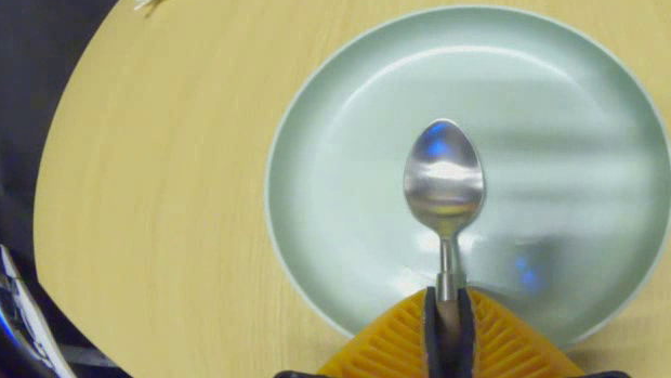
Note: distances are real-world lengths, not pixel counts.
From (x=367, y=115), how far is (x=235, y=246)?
4.85 inches

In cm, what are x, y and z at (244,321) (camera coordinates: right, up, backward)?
(-6.4, -9.4, -19.8)

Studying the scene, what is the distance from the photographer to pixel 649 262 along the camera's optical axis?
0.336ft

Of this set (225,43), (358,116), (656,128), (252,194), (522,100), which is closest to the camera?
(656,128)

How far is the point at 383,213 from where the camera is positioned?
174 mm

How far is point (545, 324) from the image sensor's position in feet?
0.416

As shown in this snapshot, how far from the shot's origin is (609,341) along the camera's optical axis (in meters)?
0.113

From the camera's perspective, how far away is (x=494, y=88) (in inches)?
6.52

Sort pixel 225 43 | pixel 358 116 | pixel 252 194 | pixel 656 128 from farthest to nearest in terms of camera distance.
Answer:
pixel 225 43 > pixel 252 194 > pixel 358 116 > pixel 656 128

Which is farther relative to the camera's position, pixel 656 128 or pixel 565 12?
pixel 565 12

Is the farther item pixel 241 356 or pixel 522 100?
pixel 241 356

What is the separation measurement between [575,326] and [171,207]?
0.268 m

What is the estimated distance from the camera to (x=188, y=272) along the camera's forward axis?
22.6 centimetres

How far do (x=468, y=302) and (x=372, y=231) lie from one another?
0.065 metres

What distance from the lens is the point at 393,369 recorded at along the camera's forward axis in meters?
0.091

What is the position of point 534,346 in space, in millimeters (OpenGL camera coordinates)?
(56, -61, -88)

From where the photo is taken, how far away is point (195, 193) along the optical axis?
24.0 centimetres

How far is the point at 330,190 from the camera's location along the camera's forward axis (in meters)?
0.188

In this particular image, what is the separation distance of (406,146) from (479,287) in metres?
0.089

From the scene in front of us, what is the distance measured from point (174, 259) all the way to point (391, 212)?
0.172 meters

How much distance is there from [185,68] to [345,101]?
20.1cm

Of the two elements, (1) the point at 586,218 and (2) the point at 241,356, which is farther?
(2) the point at 241,356

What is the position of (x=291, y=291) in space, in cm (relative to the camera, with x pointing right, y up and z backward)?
(-2.9, -6.6, -19.0)
